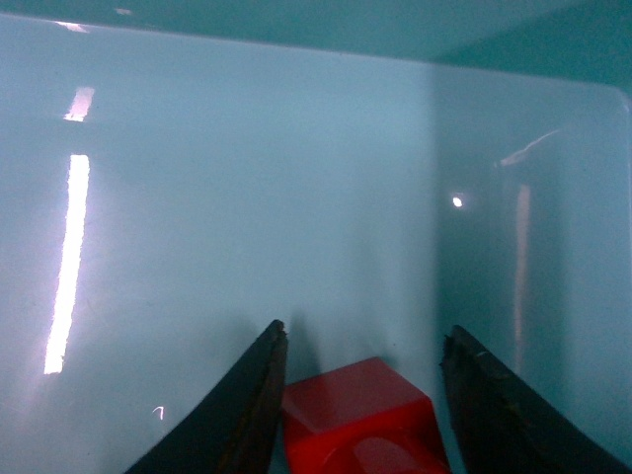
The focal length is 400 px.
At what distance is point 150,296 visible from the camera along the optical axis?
106 millimetres

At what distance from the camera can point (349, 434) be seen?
0.08 m

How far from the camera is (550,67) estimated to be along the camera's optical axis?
0.12m

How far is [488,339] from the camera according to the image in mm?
123

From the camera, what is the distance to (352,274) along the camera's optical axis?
117mm

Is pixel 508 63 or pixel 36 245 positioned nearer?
pixel 36 245

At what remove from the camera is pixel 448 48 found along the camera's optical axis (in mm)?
116

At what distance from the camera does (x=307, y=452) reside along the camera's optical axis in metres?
0.08

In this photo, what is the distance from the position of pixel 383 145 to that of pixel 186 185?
0.194ft

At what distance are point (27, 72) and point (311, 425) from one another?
0.12m

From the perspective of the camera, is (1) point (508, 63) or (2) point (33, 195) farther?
(1) point (508, 63)

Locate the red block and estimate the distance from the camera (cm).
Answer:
(360, 416), 8.2 cm

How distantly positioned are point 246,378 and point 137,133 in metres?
0.07

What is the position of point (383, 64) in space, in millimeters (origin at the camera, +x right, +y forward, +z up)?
(19, 122, 56)

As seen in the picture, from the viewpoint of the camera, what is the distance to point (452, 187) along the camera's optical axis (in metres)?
0.12

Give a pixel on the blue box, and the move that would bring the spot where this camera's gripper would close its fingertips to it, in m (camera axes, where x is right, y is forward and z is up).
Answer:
[248,197], offset (-0.030, 0.012, 0.037)

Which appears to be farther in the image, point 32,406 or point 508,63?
point 508,63

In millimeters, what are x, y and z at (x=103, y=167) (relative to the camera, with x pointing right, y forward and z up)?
(-59, 107, 22)

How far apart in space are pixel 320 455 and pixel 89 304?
71 millimetres
